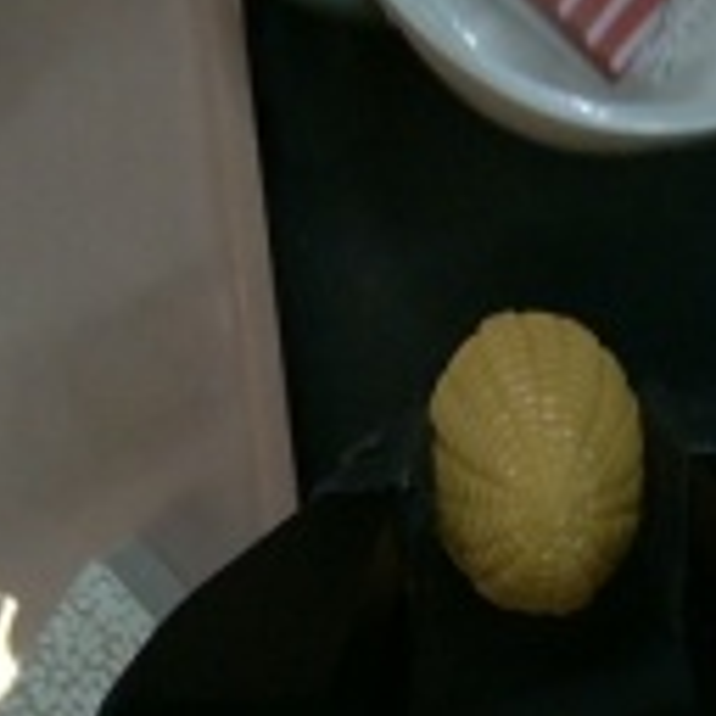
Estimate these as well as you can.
pixel 349,556 camera distance:
0.098 meters
spatial distance pixel 467,500 to pixel 120,612:
0.068 meters
pixel 114,634 distance to camera:
0.163 meters
depth to pixel 629,662:
0.176 meters
pixel 97,13 distance to camera:
0.184 meters
more distant of pixel 120,612 / pixel 467,500:
pixel 120,612
pixel 506,204 depth:
0.179 meters
